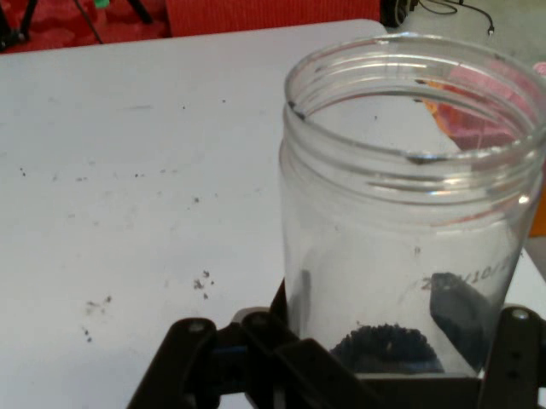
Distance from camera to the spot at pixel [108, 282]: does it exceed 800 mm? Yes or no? No
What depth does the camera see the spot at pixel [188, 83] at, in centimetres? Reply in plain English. Seen from the camera, the spot at pixel [188, 83] lies at a depth of 59.1 cm.
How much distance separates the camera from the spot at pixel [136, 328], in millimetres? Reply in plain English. The spot at pixel [136, 328] appears at a camera distance of 345 mm.
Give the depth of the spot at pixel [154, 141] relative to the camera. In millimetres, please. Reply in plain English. The distance from the camera to the spot at pixel [154, 141] is 508 mm.
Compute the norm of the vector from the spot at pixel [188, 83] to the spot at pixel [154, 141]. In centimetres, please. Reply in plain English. The distance of the spot at pixel [188, 83] from the spot at pixel [154, 141] is about 11.6 cm.
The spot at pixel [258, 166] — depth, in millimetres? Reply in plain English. From where the picture was taken, the spot at pixel [258, 166] is about 468 mm away.
